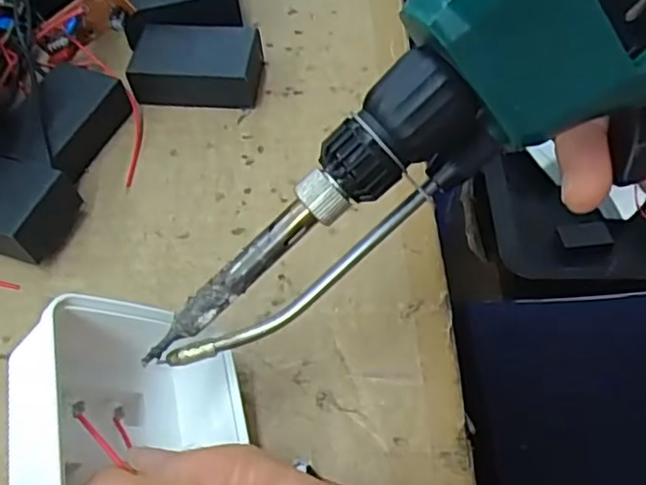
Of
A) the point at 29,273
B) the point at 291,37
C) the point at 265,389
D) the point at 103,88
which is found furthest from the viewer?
the point at 291,37

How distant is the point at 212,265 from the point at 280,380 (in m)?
0.048

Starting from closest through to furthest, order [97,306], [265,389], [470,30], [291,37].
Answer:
[470,30] → [97,306] → [265,389] → [291,37]

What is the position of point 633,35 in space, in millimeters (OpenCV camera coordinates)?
(73, -48, 154)

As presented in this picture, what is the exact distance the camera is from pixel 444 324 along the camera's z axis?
208 mm

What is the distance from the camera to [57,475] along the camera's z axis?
13.5cm

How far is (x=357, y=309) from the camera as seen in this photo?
8.30 inches

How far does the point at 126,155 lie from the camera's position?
25.3 centimetres

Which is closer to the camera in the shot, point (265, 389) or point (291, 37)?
point (265, 389)

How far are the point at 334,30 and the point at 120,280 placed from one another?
141 mm

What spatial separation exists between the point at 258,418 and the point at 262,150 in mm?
103

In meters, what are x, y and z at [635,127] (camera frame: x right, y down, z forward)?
(0.081, -0.030, 0.169)

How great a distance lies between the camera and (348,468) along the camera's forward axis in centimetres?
18.5

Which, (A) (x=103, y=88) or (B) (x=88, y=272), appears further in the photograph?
(A) (x=103, y=88)

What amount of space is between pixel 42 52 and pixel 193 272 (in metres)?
0.125

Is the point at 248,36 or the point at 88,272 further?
the point at 248,36

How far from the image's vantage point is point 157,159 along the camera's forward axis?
250mm

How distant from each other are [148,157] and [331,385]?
115mm

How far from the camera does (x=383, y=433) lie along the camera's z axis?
0.189 m

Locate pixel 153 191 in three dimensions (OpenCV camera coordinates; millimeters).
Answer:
(-62, -19, 242)

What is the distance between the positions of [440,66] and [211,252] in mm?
112

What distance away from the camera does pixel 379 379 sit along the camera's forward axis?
199mm

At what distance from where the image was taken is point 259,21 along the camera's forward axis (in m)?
0.289
